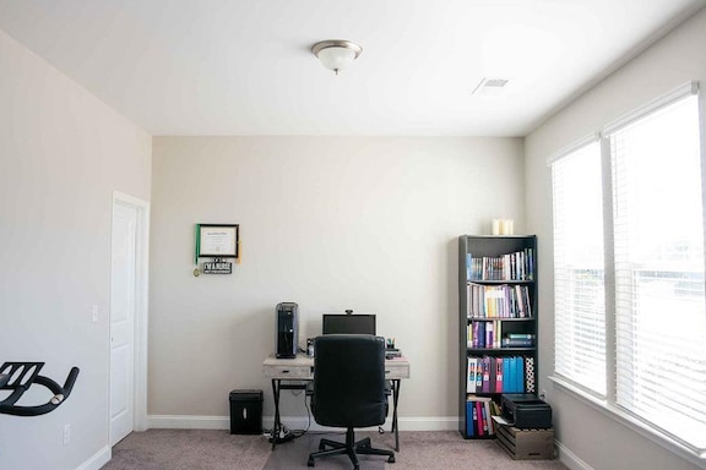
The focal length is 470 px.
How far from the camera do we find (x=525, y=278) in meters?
4.13

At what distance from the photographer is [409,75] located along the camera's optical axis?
9.90 feet

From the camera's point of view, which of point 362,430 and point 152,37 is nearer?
point 152,37

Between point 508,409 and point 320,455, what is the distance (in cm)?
160

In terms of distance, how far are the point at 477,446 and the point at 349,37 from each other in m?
3.30

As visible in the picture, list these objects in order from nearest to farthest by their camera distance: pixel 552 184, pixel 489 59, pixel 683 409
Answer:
pixel 683 409 → pixel 489 59 → pixel 552 184

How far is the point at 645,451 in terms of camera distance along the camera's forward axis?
2.61m

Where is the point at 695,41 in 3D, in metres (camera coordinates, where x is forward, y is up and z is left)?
(2.31, 0.93, -1.65)

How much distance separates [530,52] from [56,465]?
12.5 ft

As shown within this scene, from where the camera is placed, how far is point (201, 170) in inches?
173

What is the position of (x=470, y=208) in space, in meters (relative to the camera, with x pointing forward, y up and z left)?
(4.43, 0.25, -1.10)

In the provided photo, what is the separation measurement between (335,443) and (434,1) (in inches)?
120

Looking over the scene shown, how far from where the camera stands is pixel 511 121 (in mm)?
4006

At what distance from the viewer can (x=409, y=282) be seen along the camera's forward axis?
436 centimetres

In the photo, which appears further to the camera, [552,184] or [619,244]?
[552,184]

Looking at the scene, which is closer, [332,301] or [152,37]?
[152,37]

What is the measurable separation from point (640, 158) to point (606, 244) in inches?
22.9

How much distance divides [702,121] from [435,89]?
1.55 metres

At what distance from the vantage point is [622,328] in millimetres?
2892

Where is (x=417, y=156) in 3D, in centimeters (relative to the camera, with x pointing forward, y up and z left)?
(445, 75, -61)

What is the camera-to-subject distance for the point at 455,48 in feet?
8.72

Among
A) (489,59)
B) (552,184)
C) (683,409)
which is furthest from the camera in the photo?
(552,184)

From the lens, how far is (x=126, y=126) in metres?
3.87
